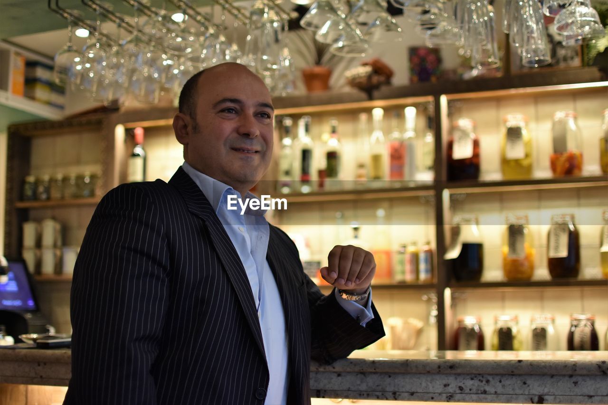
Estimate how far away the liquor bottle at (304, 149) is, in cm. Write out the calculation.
Opposite edges: (305, 115), (302, 192)
Actual size ≈ 38.8 cm
Size in pixels = √((305 − 302)² + (192 − 115)²) = 77 px
Focal length ≈ 680 px
Depth = focal length × actual size ÷ size in pixels = 680 × 38.8 ÷ 77 = 342.6 cm
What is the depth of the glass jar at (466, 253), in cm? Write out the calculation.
Opposite edges: (464, 215), (464, 282)
Actual size ≈ 30.4 cm
Size in pixels = 282 − 215 = 67 px
Depth = focal length × actual size ÷ size in pixels = 680 × 30.4 ÷ 67 = 308.5 cm
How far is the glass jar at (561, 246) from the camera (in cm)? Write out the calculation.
Opposite edges: (563, 214), (563, 279)
Actual size ≈ 28.4 cm
Size in pixels = 279 − 214 = 65 px
Depth = focal length × actual size ÷ size in pixels = 680 × 28.4 ÷ 65 = 297.1 cm
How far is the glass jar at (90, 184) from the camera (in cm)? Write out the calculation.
Opposite edges: (90, 172), (86, 197)
Actual size ≈ 14.6 cm
Size in pixels = √((90 − 86)² + (197 − 172)²) = 25 px
Depth = focal length × actual size ÷ size in pixels = 680 × 14.6 ÷ 25 = 397.1 cm
